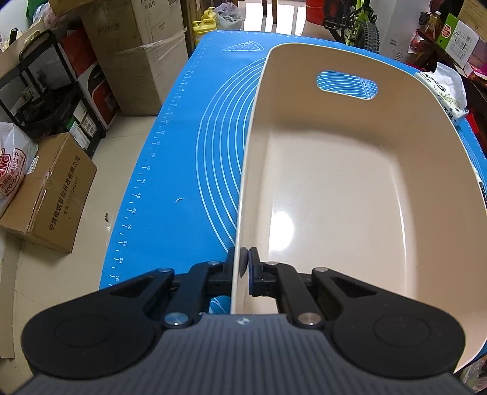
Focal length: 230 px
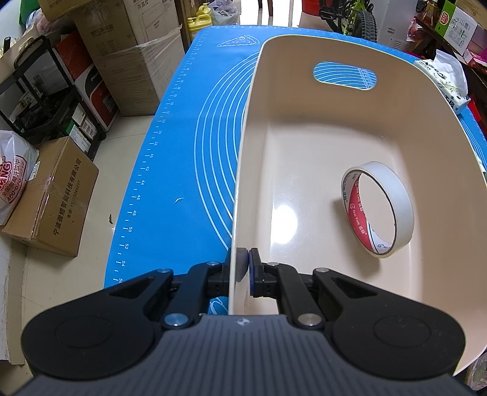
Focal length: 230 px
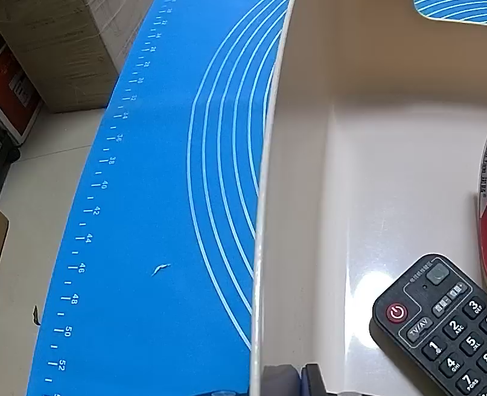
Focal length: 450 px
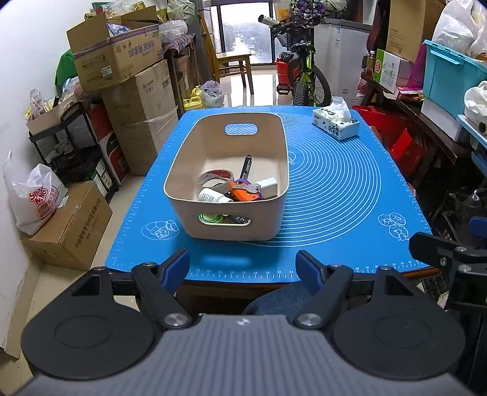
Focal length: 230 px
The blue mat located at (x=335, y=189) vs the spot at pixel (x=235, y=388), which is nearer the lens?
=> The spot at pixel (x=235, y=388).
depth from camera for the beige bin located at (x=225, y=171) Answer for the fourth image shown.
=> Roughly 0.514 meters.
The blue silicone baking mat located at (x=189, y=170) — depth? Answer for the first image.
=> Roughly 0.266 meters.
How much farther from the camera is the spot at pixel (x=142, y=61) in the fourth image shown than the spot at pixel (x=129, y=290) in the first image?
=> 0.844 meters.
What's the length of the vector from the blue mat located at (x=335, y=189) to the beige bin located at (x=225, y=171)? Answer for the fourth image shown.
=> Roughly 0.254 meters.
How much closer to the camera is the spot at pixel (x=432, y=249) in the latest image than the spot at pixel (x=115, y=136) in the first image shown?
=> 0.806 meters.
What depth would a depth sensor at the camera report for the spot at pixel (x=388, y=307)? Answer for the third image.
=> Roughly 0.192 meters.
